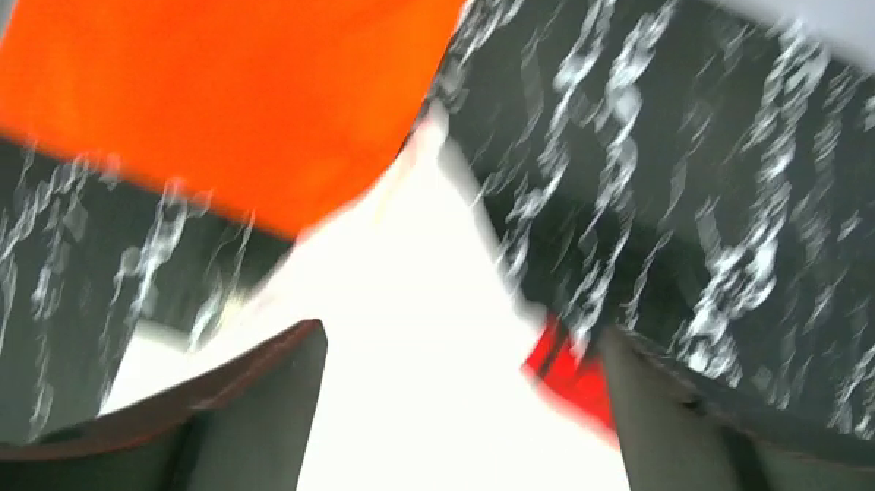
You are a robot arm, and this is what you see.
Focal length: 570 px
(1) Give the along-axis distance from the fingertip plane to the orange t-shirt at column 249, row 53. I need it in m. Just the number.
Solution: 0.233
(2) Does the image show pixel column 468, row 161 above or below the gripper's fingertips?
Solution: above
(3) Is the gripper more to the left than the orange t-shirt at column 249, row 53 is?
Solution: no
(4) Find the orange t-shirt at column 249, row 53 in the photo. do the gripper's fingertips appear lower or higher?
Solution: lower
